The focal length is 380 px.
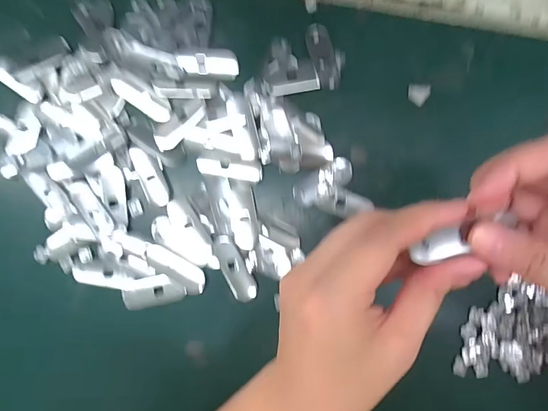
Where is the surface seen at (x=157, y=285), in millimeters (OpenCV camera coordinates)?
(-91, 63, 308)

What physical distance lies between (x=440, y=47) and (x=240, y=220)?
0.687 ft

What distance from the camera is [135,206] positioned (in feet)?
1.033

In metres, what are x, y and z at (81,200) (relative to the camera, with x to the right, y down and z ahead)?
(-0.152, -0.004, 0.315)

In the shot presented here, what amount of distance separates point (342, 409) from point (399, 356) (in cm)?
4.1

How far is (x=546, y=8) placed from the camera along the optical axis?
0.282 metres

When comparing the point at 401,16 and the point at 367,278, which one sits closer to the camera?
the point at 367,278

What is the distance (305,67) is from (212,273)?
18.0 centimetres

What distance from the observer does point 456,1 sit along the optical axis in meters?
0.294

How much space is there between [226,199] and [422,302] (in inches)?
7.13

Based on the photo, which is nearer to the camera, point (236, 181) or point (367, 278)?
point (367, 278)

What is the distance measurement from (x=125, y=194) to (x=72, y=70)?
0.109m

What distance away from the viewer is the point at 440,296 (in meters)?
0.169

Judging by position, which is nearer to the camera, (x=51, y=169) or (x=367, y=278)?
(x=367, y=278)

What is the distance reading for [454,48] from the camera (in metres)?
0.292

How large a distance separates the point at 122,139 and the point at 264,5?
0.520 feet

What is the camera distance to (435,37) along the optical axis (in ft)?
0.965

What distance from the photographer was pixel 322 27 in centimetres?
30.4

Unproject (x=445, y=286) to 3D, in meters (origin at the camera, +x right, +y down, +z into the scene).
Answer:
(0.079, 0.037, 0.169)

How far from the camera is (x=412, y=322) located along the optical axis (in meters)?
0.167

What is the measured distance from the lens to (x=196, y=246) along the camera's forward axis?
0.306 metres
